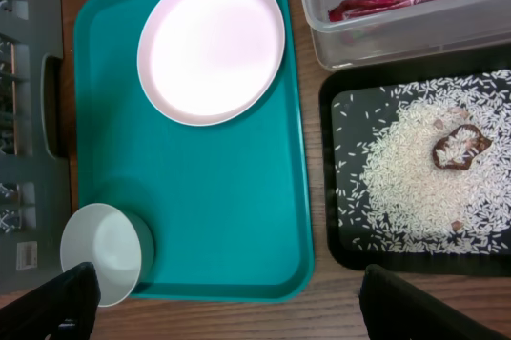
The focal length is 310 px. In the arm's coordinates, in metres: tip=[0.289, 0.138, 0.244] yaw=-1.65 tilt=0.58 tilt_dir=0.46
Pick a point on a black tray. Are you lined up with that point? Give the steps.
Black tray: pixel (509, 55)
Where the gripper would land: (302, 213)
Gap right in the image ≈ 0.182 m
Gap up in the image ≈ 0.146 m
Image right, in the arm's axes = (cos(yaw), sin(yaw)) = (cos(-1.65), sin(-1.65)) = (-0.079, -0.997)
Image up, in the arm's axes = (-sin(yaw), cos(yaw)) = (0.997, -0.079)
Move = gap right * image right + gap up * image up = 0.182 * (-0.079, -0.997) + 0.146 * (0.997, -0.079) = (0.131, -0.193) m
Target = tip + move = (0.289, 0.138) + (0.131, -0.193) = (0.420, -0.055) m
Length of the move = sqrt(0.131^2 + (-0.193)^2) = 0.233 m
Lined up (within 0.02 m)? 0.233 >= 0.02, so no
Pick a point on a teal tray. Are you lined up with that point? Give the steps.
Teal tray: pixel (210, 181)
Where the gripper would land: (302, 213)
Gap right in the image ≈ -0.108 m
Gap up in the image ≈ 0.034 m
Image right, in the arm's axes = (cos(yaw), sin(yaw)) = (cos(-1.65), sin(-1.65)) = (-0.079, -0.997)
Image up, in the arm's axes = (-sin(yaw), cos(yaw)) = (0.997, -0.079)
Move = gap right * image right + gap up * image up = -0.108 * (-0.079, -0.997) + 0.034 * (0.997, -0.079) = (0.042, 0.105) m
Target = tip + move = (0.289, 0.138) + (0.042, 0.105) = (0.331, 0.243) m
Length of the move = sqrt(0.042^2 + 0.105^2) = 0.113 m
Lined up (within 0.02 m)? 0.113 >= 0.02, so no
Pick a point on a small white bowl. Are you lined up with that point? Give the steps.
Small white bowl: pixel (107, 239)
Where the gripper would land: (302, 213)
Gap right in the image ≈ -0.254 m
Gap up in the image ≈ -0.044 m
Image right, in the arm's axes = (cos(yaw), sin(yaw)) = (cos(-1.65), sin(-1.65)) = (-0.079, -0.997)
Image up, in the arm's axes = (-sin(yaw), cos(yaw)) = (0.997, -0.079)
Move = gap right * image right + gap up * image up = -0.254 * (-0.079, -0.997) + (-0.044) * (0.997, -0.079) = (-0.024, 0.257) m
Target = tip + move = (0.289, 0.138) + (-0.024, 0.257) = (0.265, 0.395) m
Length of the move = sqrt((-0.024)^2 + 0.257^2) = 0.258 m
Lined up (within 0.02 m)? 0.258 >= 0.02, so no
